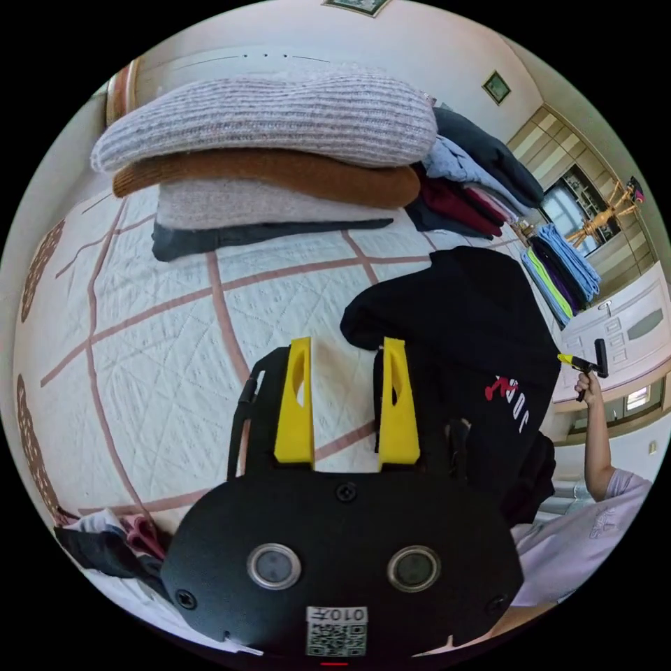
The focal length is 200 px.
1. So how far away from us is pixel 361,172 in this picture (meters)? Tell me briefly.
Pixel 361,172 lies at roughly 0.211 m from the camera.
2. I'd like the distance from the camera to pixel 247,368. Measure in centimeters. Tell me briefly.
In camera coordinates, pixel 247,368 has a depth of 20.7 cm.
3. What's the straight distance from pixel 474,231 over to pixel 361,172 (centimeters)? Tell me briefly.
The estimated distance from pixel 361,172 to pixel 474,231 is 52.9 cm.
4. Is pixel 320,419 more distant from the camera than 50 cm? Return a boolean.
False
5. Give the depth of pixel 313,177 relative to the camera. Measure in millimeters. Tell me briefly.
The camera sees pixel 313,177 at a depth of 186 mm.
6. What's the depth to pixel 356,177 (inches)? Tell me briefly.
Along the camera's viewing axis, pixel 356,177 is 8.4 in out.
